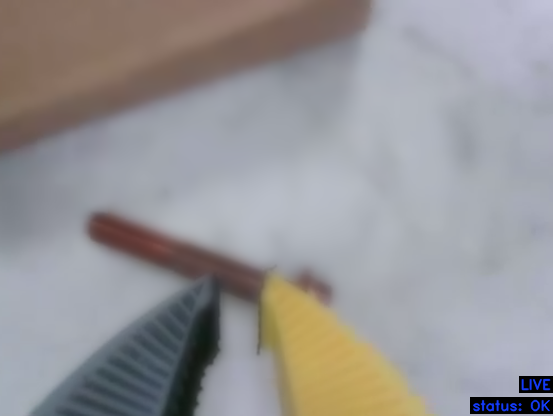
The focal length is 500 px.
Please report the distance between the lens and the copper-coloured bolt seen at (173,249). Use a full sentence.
In camera coordinates, the copper-coloured bolt seen at (173,249) has a depth of 6.5 inches.
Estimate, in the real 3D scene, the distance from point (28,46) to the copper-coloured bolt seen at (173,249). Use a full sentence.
Measured in 3D, the distance from point (28,46) to the copper-coloured bolt seen at (173,249) is 3.3 inches.
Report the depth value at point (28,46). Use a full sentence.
The distance between the lens and point (28,46) is 6.3 inches.
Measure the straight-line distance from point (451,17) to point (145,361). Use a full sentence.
The real-world distance between point (451,17) and point (145,361) is approximately 5.4 inches.
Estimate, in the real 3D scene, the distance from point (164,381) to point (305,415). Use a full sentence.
The vector from point (164,381) to point (305,415) has a length of 1.0 inches.
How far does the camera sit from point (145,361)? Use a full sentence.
Looking through the camera, point (145,361) is about 3.8 inches away.
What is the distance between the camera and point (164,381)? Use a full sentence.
Along the camera's viewing axis, point (164,381) is 3.6 inches out.
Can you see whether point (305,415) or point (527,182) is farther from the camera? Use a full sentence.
Out of point (305,415) and point (527,182), the one further from the camera is point (527,182).
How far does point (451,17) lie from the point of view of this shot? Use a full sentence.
The range from the camera to point (451,17) is 6.3 inches.
